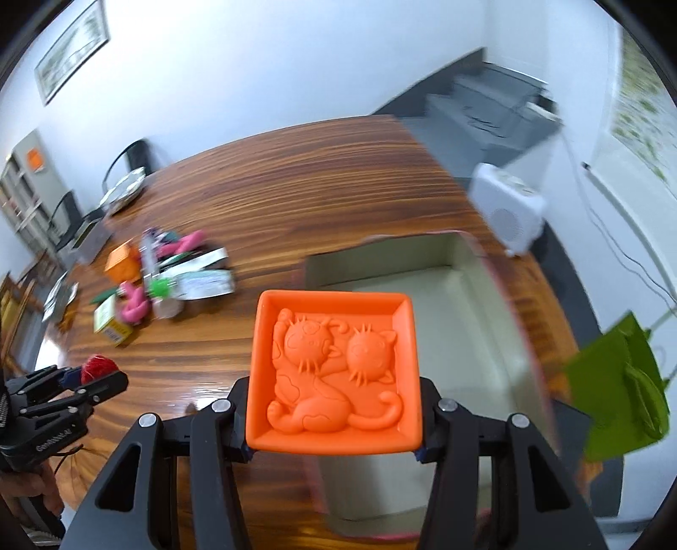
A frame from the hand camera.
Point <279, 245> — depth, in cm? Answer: The camera is 34.9 cm from point <279, 245>.
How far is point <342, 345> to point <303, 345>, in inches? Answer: Somewhere around 0.5 in.
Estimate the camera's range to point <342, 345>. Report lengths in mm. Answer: About 82 mm from the camera.
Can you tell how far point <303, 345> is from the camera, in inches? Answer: Close to 3.1 in.
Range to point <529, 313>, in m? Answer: About 0.234 m.
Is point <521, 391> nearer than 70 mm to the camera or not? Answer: No
